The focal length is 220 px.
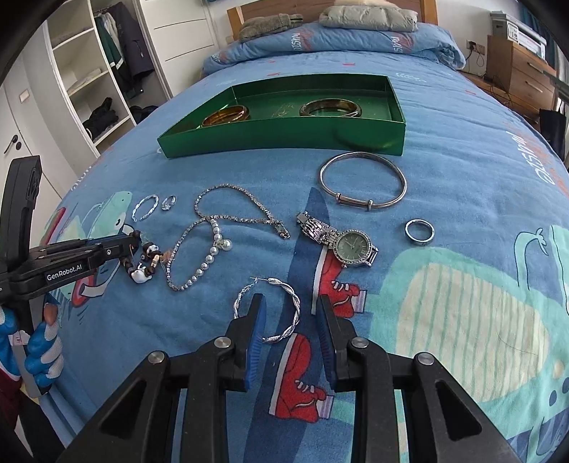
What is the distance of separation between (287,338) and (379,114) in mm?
274

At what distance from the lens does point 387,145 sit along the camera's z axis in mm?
175

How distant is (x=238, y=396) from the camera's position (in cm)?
9.3

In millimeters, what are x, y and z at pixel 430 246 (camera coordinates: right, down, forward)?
(93, 8, 120)

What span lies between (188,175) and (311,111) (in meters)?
0.172

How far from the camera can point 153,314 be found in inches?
5.32

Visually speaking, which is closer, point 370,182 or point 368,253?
point 368,253

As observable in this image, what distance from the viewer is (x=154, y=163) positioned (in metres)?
0.286

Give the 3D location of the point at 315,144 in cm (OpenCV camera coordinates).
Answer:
(2.9, -8.4, 20.1)

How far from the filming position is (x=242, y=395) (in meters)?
0.093

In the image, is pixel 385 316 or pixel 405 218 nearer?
pixel 385 316

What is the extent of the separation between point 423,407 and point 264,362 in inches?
3.28

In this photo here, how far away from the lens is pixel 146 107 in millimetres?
1222

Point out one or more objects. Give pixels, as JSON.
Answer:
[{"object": "twisted silver hoop", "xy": [282, 289]}]

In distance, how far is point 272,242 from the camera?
0.480 feet

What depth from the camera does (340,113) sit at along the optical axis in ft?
0.810

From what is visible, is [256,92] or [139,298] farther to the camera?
[256,92]

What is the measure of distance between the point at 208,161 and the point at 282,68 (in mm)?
594
